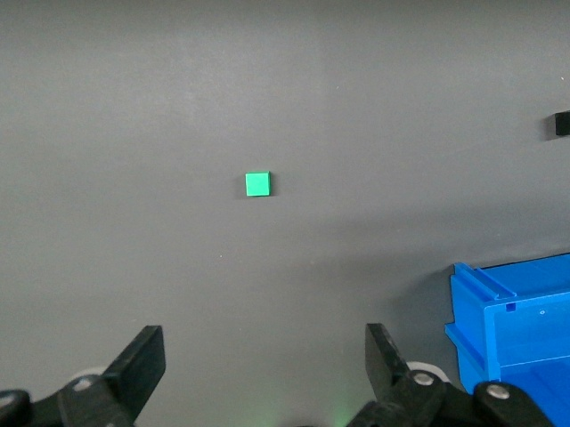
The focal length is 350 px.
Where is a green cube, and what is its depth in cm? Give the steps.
Position in the image: (257, 183)
Edge pixels: (245, 185), (271, 183)
Apparent span = sqrt((271 - 245)**2 + (185 - 183)**2) = 26 px
True span ~ 4.1 cm
Depth = focal length * true span / apparent span = 350 * 4.1 / 26 = 55.2 cm
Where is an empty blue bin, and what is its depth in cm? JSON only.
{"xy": [513, 320], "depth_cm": 61.9}
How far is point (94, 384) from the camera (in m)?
0.106
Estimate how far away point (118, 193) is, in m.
0.582
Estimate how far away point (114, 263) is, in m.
0.611
